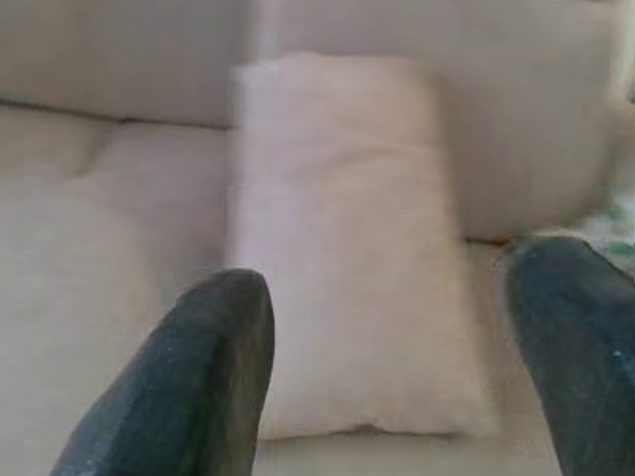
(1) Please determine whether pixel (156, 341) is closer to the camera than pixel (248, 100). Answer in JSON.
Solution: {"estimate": true}
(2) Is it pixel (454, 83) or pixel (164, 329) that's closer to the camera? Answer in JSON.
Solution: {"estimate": "pixel (164, 329)"}
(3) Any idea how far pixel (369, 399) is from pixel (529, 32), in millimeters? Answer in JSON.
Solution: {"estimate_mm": 641}
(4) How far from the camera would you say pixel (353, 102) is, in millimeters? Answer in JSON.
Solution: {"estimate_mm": 836}
